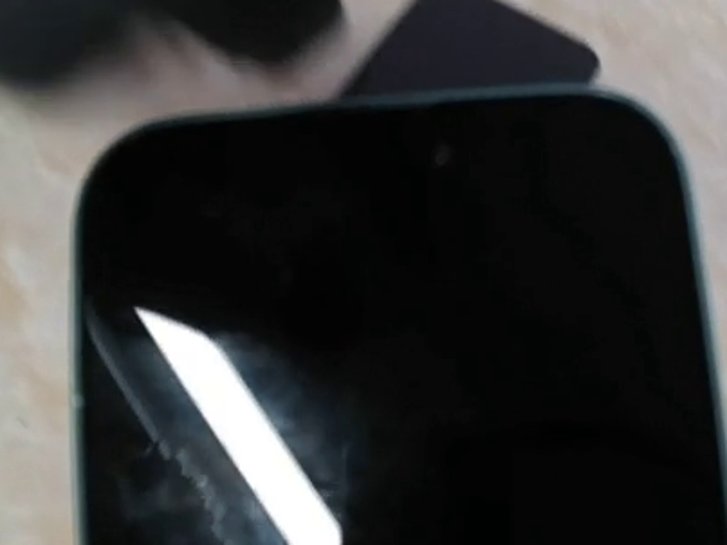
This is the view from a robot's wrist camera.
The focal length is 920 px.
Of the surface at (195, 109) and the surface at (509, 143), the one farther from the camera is the surface at (195, 109).
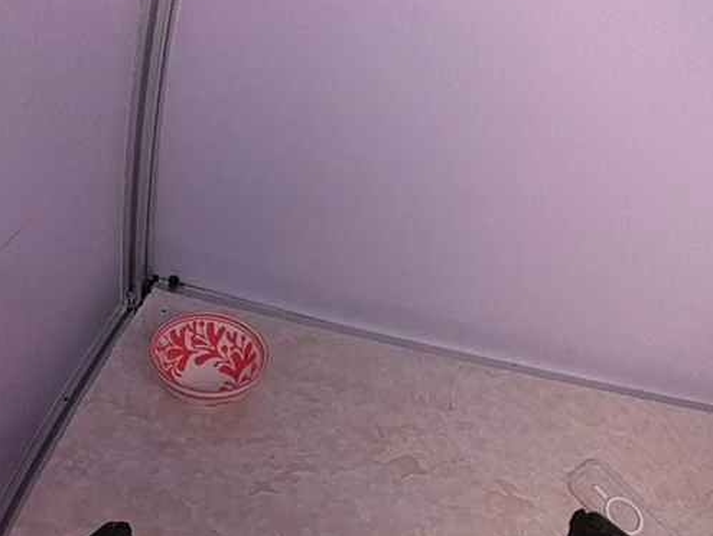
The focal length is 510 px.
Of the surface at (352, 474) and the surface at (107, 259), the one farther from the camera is the surface at (107, 259).
